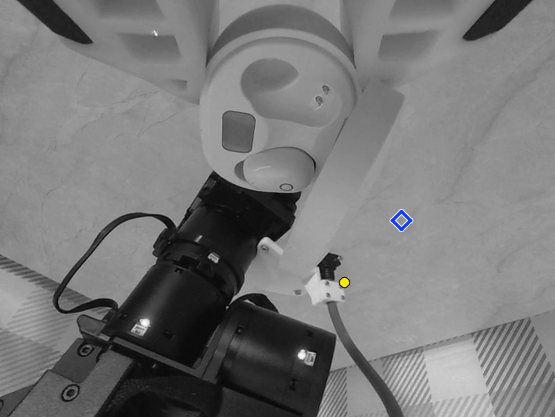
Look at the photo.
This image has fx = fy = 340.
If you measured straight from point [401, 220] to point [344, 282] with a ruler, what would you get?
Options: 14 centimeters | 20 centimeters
14 centimeters
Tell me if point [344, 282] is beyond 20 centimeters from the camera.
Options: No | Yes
Yes
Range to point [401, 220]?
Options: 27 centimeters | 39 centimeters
39 centimeters
